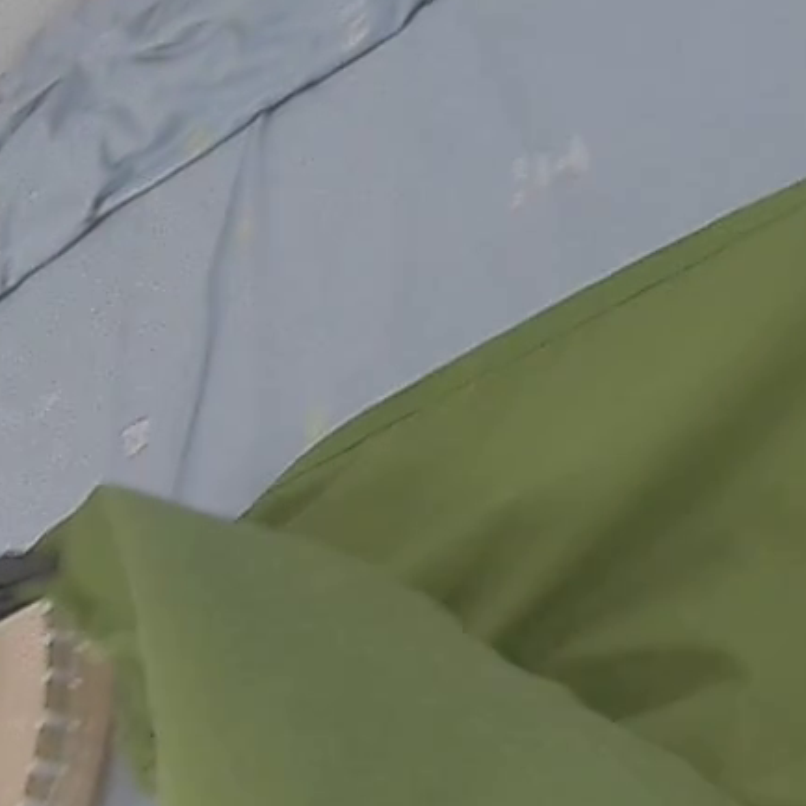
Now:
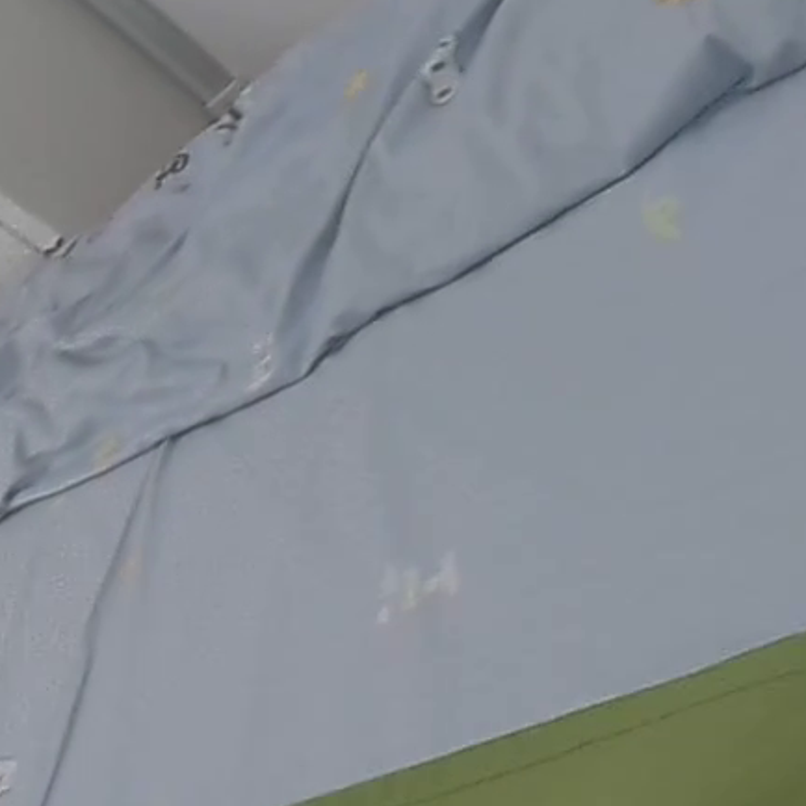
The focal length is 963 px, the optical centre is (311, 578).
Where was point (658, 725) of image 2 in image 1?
[791, 219]
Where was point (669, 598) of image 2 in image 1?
[785, 134]
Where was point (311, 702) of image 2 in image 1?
[454, 284]
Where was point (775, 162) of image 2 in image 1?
out of view
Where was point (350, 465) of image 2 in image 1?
[462, 90]
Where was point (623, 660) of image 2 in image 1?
[749, 187]
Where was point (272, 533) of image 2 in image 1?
[390, 162]
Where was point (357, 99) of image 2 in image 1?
out of view
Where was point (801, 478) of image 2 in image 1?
out of view
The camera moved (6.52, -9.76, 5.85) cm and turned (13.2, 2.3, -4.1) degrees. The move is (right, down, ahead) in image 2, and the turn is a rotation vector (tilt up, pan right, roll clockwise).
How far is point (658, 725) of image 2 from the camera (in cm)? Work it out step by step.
In image 1: (791, 219)
Lens distortion: too large to triangulate
Estimated depth: about 32.2 cm
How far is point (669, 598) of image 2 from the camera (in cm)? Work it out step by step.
In image 1: (785, 134)
Lens distortion: too large to triangulate
Estimated depth: about 36.1 cm
